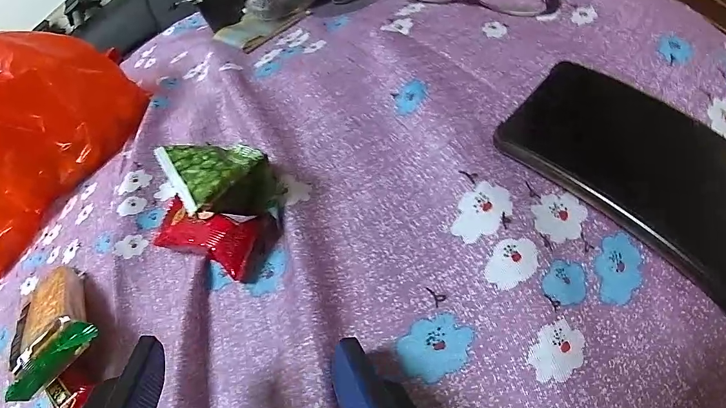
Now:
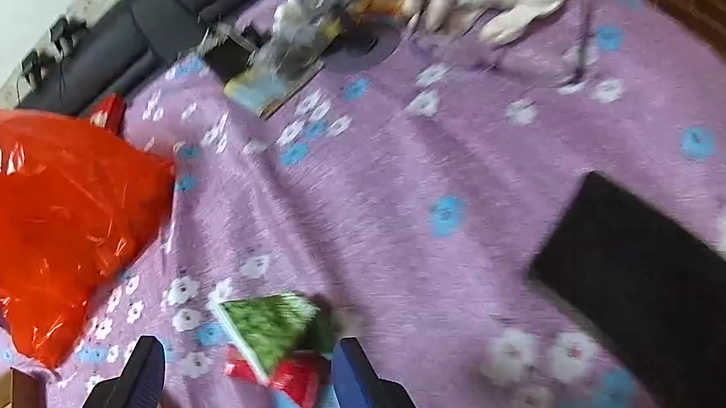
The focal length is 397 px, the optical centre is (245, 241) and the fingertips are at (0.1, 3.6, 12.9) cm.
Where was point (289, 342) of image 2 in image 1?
[227, 174]
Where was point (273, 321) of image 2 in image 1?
[215, 157]
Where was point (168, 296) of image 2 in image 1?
[119, 188]
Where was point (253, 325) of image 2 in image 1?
[193, 163]
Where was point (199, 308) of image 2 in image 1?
[146, 196]
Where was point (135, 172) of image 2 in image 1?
[114, 88]
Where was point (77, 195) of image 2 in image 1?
[53, 101]
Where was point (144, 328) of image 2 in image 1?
[89, 227]
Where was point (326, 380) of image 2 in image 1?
[267, 248]
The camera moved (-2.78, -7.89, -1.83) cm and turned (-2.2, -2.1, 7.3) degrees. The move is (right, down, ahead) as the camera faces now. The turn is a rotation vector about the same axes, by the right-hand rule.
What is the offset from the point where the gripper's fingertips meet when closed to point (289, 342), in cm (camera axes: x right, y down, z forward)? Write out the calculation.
Same point in image 1: (227, 174)
Lens distortion: small
Without the rotation = (227, 174) rotated by (2.2, 2.1, -7.3) degrees = (232, 160)
Parallax in y = 160 - 342 = -182 px
Pixels from centre = 160 - 241 = -81 px
Depth = (focal length × move down - pixels from centre × move ahead) / parallax = (397 × (-7.89) - (-81) × (-1.83)) / (-182) = (-3132.33 - 148.23) / (-182) = -3280.56 / (-182) = 18.0 cm
Right of the camera = (x - centre x) × depth / focal length = (289 - 245) × 18.0 / 397 = 2.0 cm
Down from the camera = (y - centre y) × depth / focal length = (342 - 241) × 18.0 / 397 = 4.6 cm
Offset = (right, down, depth) - fingertips = (2.0, 4.6, 18.0) - (0.1, 3.6, 12.9) = (1.9, 1.0, 5.1) cm
Is that point where the fingertips would close? no
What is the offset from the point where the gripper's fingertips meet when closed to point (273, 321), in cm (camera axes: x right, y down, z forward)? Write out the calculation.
Same point in image 1: (215, 157)
Lens distortion: small
Without the rotation = (215, 157) rotated by (2.2, 2.1, -7.3) degrees = (218, 145)
Parallax in y = 145 - 321 = -176 px
Pixels from centre = 145 - 241 = -96 px
Depth = (focal length × move down - pixels from centre × move ahead) / parallax = (397 × (-7.89) - (-96) × (-1.83)) / (-176) = (-3132.33 - 175.68) / (-176) = -3308.01 / (-176) = 18.8 cm
Right of the camera = (x - centre x) × depth / focal length = (273 - 245) × 18.8 / 397 = 1.3 cm
Down from the camera = (y - centre y) × depth / focal length = (321 - 241) × 18.8 / 397 = 3.8 cm
Offset = (right, down, depth) - fingertips = (1.3, 3.8, 18.8) - (0.1, 3.6, 12.9) = (1.2, 0.2, 5.9) cm
Is that point where the fingertips would close? no
